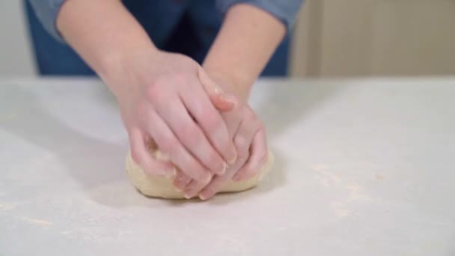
What's the camera's distance to the dough (inches)? Round it.
35 inches
Report the depth value at the point at <239, 36>. Answer in inches. Round it.
39 inches
In this picture, how far from the camera is the point at <262, 184> (inches)? Round it.
37 inches
The point at <405, 181> — depth (inches)? Round it.
37 inches
does the point at <29, 162> sit further than 70 inches away from the lens
Yes or no?
no
Please determine how far apart the dough at <167, 183> and the point at <262, 184> are. Answer in inches. Round it.
5 inches
